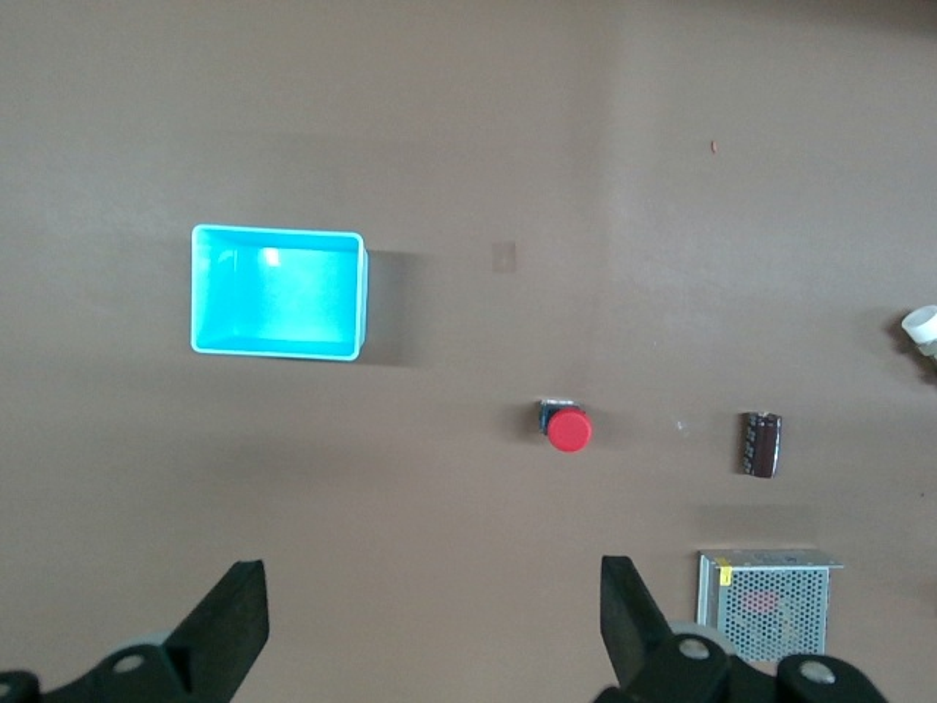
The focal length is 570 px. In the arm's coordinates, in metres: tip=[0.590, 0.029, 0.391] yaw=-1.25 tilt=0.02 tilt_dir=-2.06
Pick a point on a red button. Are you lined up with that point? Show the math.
Red button: pixel (571, 425)
Where the gripper would land: (458, 380)
Error right in the image ~ 0.098 m
Error up in the image ~ -0.029 m
Image right, in the arm's axes = (cos(yaw), sin(yaw)) = (cos(-1.25), sin(-1.25)) = (0.315, -0.949)
Image up, in the arm's axes = (-sin(yaw), cos(yaw)) = (0.949, 0.315)
Move = error right * image right + error up * image up = 0.098 * (0.315, -0.949) + (-0.029) * (0.949, 0.315) = (0.003, -0.102) m
Goal = tip + move = (0.590, 0.029) + (0.003, -0.102) = (0.593, -0.073) m
Length of the move = sqrt(0.003**2 + (-0.102)**2) = 0.102 m
Lined up (within 0.02 m)? 0.102 >= 0.02, so no
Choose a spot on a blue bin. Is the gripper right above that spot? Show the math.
Blue bin: pixel (274, 292)
Where the gripper would land: (458, 380)
Error right in the image ~ -0.177 m
Error up in the image ~ 0.091 m
Image right, in the arm's axes = (cos(yaw), sin(yaw)) = (cos(-1.25), sin(-1.25)) = (0.315, -0.949)
Image up, in the arm's axes = (-sin(yaw), cos(yaw)) = (0.949, 0.315)
Move = error right * image right + error up * image up = -0.177 * (0.315, -0.949) + 0.091 * (0.949, 0.315) = (0.031, 0.197) m
Goal = tip + move = (0.590, 0.029) + (0.031, 0.197) = (0.621, 0.226) m
Length of the move = sqrt(0.031**2 + 0.197**2) = 0.199 m
Lined up (within 0.02 m)? 0.199 >= 0.02, so no
